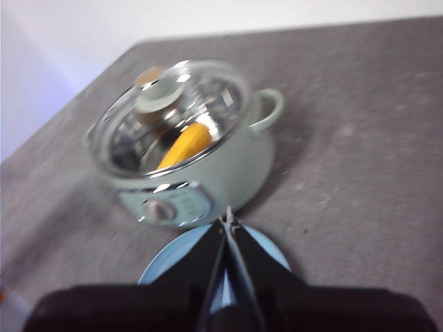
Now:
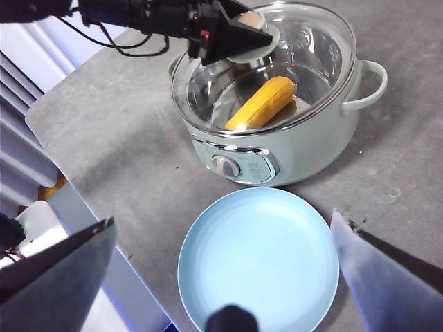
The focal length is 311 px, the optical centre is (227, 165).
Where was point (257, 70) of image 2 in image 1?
[176, 126]
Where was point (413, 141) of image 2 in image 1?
[325, 152]
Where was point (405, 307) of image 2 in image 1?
on the gripper
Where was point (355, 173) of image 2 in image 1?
[285, 192]
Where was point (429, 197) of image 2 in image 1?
[353, 194]
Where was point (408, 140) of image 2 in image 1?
[321, 153]
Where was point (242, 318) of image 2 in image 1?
out of view
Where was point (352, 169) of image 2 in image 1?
[282, 188]
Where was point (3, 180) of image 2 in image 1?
out of view
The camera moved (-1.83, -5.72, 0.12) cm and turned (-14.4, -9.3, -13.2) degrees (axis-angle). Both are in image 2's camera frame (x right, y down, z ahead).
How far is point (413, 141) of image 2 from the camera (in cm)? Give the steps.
In image 1: (325, 152)
Lens distortion: small
Corrected for the turn = (325, 152) rotated by (14.4, 9.3, 13.2) degrees = (398, 100)
Parallax in y = 100 - 141 = -41 px
Pixels from centre = 100 - 165 = -65 px
Depth = (focal length × move down - pixels from centre × move ahead) / parallax = (311 × (-5.72) - (-65) × 0.12) / (-41) = (-1778.92 - (-7.8)) / (-41) = -1771.12 / (-41) = 43.2 cm
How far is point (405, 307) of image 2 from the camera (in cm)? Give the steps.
In image 1: it moves with the camera, so can't triangulate
Depth ≈ 8.9 cm
